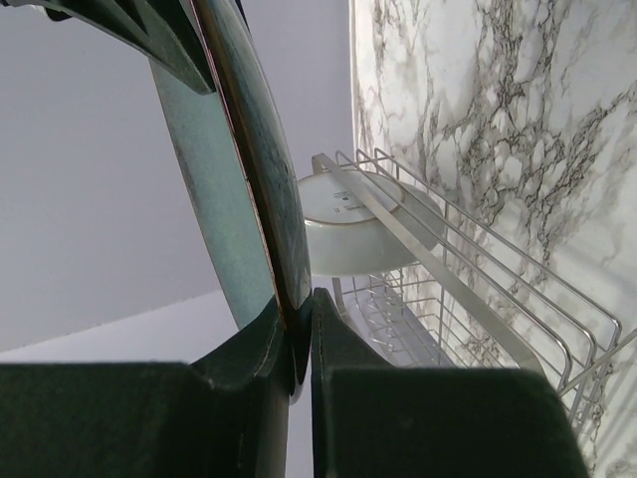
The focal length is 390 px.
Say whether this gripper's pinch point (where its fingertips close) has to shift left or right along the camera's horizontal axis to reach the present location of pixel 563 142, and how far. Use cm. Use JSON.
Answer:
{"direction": "right", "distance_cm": 18.9}

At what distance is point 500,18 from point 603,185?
161 mm

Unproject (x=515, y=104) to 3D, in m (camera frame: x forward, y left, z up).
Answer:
(0.325, -0.163, 0.117)

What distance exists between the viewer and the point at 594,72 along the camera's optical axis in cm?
25.6

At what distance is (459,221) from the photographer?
0.440m

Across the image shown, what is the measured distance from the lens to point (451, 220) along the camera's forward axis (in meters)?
0.454

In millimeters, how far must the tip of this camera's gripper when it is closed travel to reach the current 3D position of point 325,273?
200

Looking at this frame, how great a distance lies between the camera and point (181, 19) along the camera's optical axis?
15.8cm

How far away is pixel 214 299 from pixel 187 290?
53 millimetres

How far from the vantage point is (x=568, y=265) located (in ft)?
1.025

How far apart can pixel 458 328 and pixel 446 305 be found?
33 mm

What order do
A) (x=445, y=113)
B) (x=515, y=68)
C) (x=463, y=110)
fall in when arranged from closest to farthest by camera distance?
1. (x=515, y=68)
2. (x=463, y=110)
3. (x=445, y=113)

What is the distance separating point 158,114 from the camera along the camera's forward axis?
0.572 meters

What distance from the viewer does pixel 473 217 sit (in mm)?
399

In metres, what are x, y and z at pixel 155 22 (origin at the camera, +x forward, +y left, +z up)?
(0.160, 0.069, 0.092)

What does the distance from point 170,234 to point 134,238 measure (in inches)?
2.26

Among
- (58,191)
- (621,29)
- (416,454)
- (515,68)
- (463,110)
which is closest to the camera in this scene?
(416,454)

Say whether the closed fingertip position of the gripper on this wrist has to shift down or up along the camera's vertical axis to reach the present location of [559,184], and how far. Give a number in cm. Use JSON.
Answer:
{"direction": "up", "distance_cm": 6.5}

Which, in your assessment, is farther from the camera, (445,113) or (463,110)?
(445,113)

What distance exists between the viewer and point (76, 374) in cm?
3.4

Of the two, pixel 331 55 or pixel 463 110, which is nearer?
pixel 463 110

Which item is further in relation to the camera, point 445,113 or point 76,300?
point 76,300

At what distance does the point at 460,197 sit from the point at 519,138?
108mm

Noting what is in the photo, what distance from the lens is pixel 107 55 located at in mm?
514

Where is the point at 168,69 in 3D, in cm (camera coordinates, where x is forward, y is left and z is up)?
(17.7, 7.0, 8.0)

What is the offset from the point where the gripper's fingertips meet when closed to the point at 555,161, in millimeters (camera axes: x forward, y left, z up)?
(151, -189, 82)

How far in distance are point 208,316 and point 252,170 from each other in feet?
2.188
